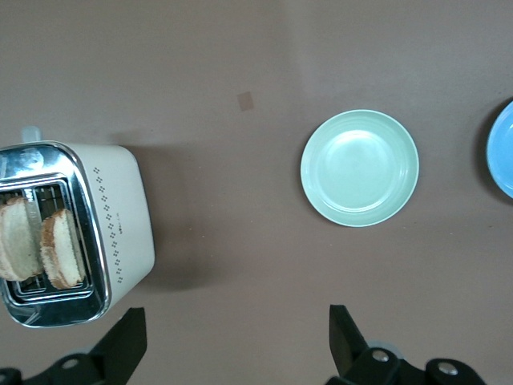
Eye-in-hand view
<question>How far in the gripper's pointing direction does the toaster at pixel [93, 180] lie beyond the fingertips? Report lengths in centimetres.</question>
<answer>About 25.2 centimetres.</answer>
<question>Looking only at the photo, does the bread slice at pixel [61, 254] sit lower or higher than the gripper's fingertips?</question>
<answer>Higher.</answer>
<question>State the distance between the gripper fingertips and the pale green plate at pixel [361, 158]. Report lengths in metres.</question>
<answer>About 0.438 metres.</answer>
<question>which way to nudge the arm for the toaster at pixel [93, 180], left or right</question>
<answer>Left.</answer>
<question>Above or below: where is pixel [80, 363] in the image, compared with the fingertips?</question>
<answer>Below.</answer>
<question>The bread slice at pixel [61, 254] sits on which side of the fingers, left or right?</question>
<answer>Left.</answer>
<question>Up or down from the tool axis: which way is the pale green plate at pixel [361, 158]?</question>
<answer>Up.</answer>
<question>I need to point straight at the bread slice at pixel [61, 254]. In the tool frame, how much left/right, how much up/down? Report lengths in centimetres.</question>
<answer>Left by 23.2 centimetres / down by 2.8 centimetres.</answer>
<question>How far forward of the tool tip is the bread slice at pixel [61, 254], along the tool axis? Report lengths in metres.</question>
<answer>About 0.211 metres.</answer>
